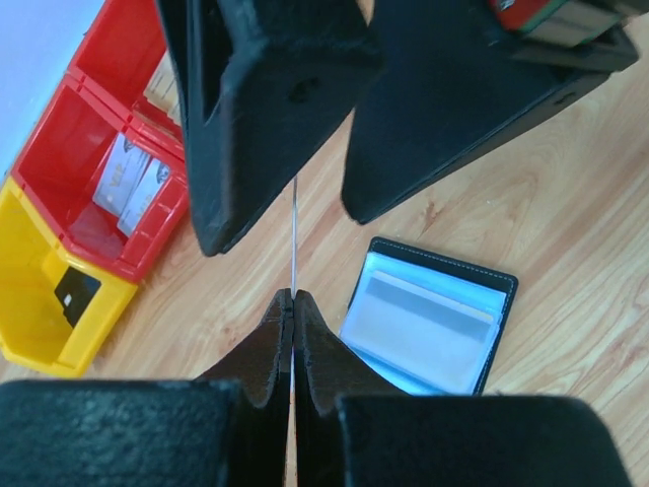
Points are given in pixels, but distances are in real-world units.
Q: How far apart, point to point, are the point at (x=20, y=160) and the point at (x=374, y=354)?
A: 393 mm
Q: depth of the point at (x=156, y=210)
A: 379 mm
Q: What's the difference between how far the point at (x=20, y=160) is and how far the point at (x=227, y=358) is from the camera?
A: 334 mm
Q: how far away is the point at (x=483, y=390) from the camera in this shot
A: 282 mm
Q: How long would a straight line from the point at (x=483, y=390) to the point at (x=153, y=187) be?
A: 344 mm
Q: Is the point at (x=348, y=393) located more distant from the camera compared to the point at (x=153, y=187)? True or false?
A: false
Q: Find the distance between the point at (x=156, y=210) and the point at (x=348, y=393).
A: 348 mm
